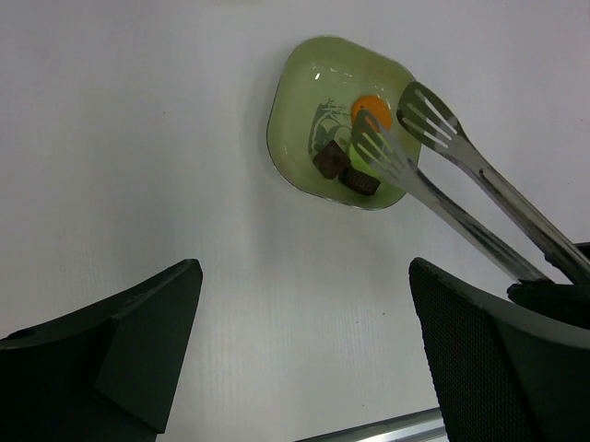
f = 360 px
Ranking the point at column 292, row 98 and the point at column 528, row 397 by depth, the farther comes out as the point at column 292, row 98.
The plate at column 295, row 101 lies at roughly 32.3 cm from the camera.
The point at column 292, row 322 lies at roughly 32.4 cm from the camera.
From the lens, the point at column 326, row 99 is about 33.5 cm away.
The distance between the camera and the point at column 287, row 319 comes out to 32.2 cm.
